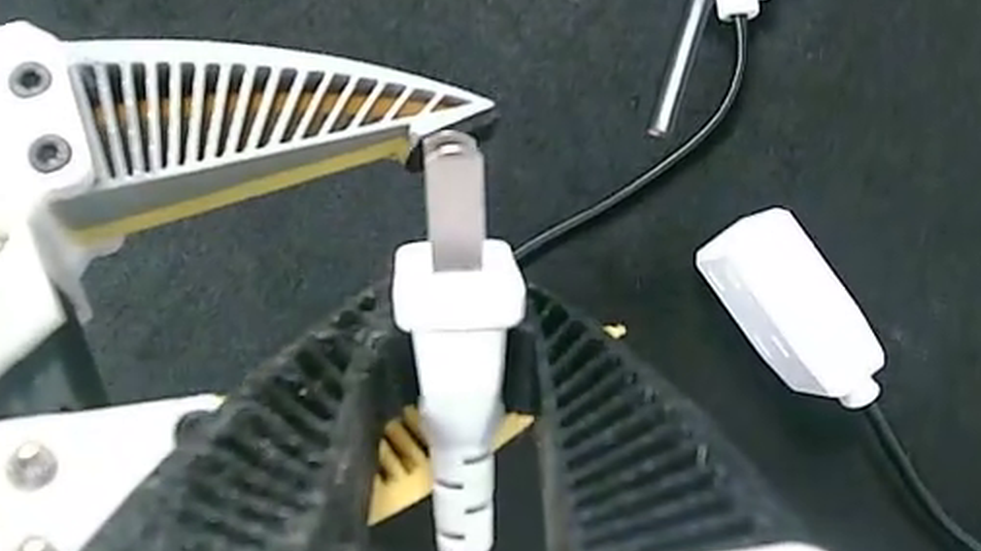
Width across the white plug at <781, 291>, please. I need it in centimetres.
3
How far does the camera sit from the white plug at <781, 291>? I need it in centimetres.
22
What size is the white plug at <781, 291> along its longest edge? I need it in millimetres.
55
